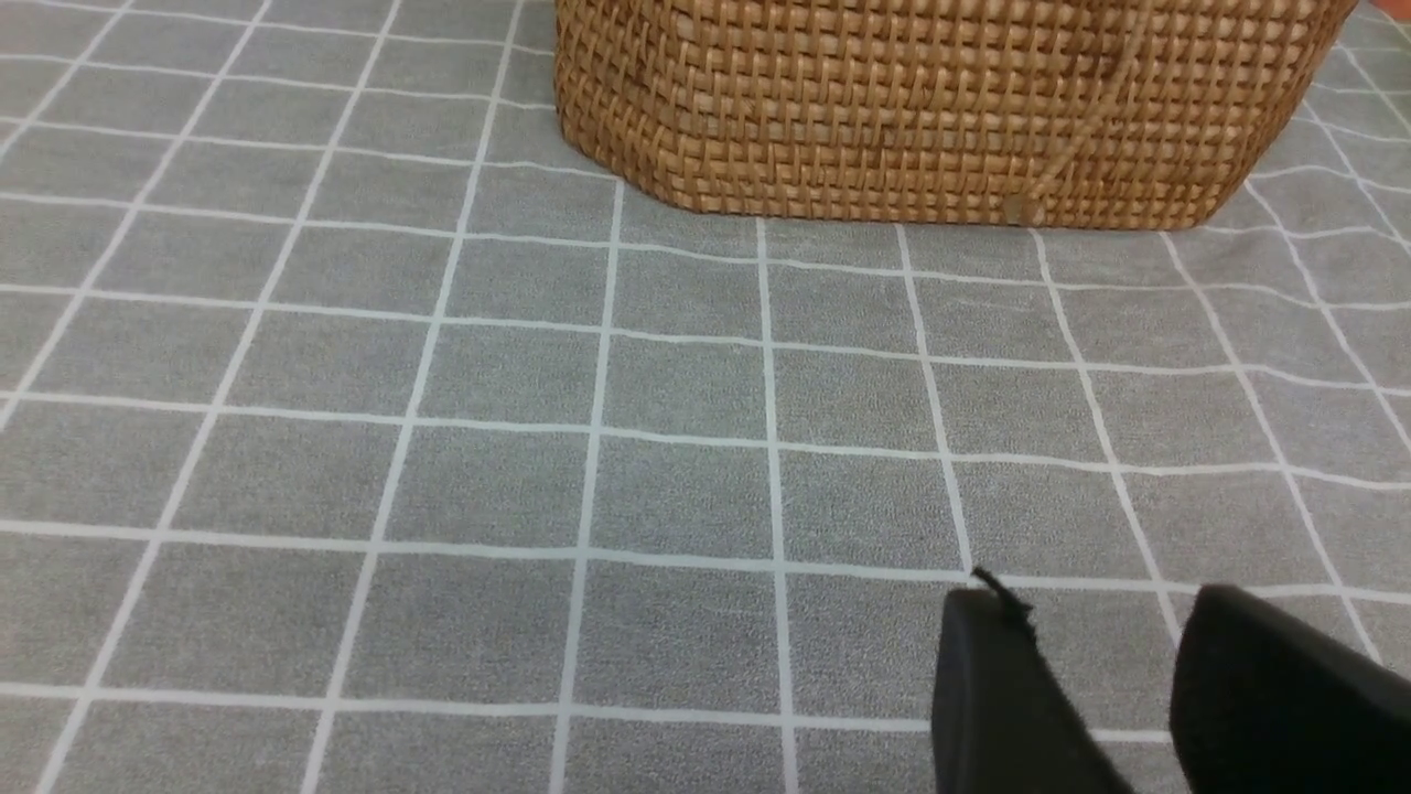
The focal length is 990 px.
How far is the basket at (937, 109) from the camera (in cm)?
32.6
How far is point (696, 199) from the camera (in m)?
0.319
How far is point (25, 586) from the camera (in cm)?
20.9
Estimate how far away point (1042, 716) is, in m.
0.090
